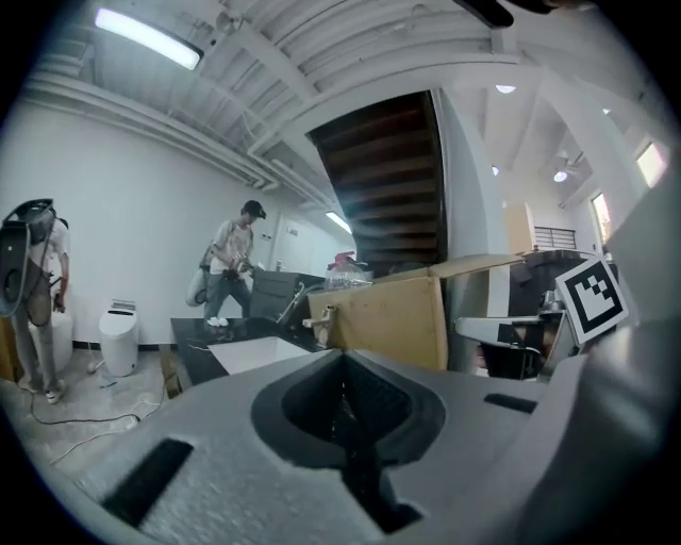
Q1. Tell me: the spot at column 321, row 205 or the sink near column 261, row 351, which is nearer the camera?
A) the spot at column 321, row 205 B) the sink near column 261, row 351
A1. B

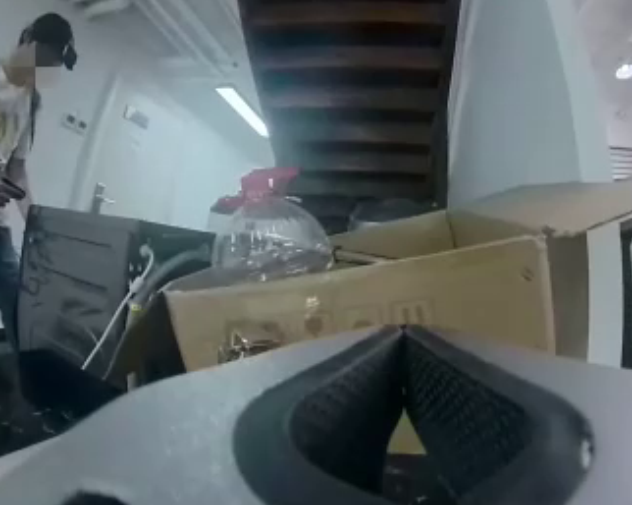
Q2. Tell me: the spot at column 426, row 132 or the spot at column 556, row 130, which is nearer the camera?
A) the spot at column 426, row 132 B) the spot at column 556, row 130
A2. B

